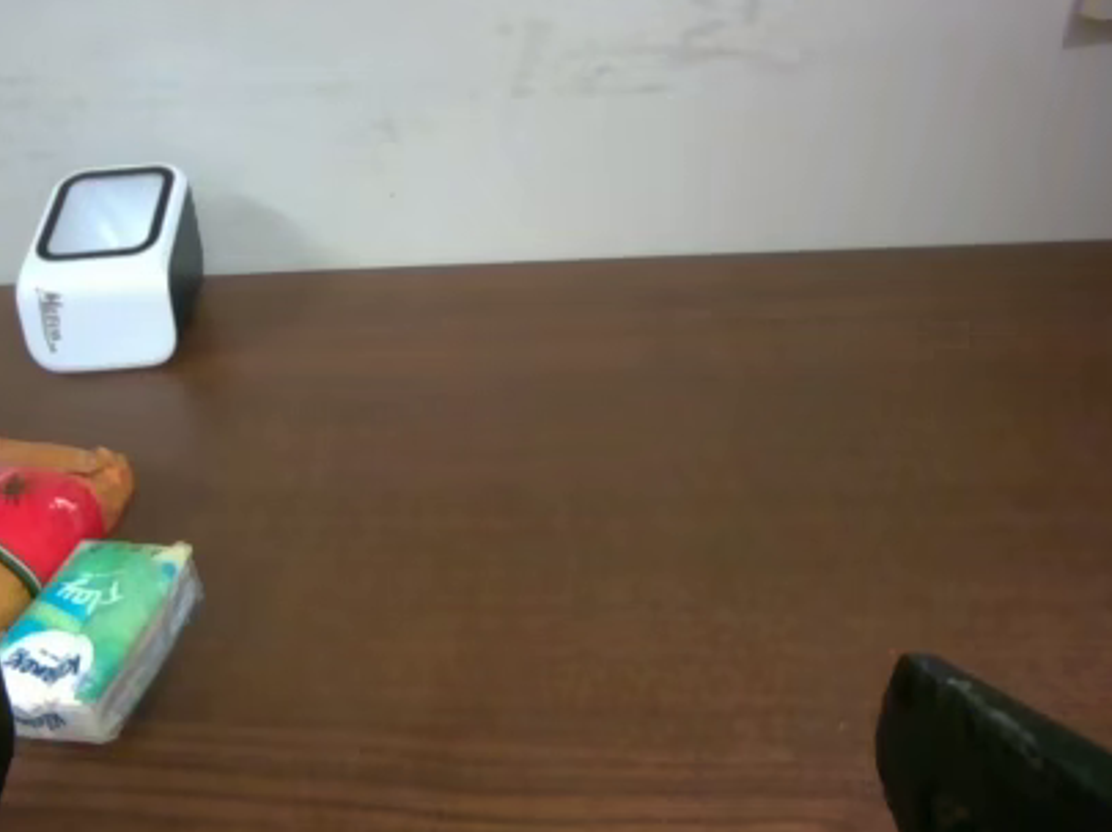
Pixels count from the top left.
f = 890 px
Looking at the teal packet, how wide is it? 7.4 cm
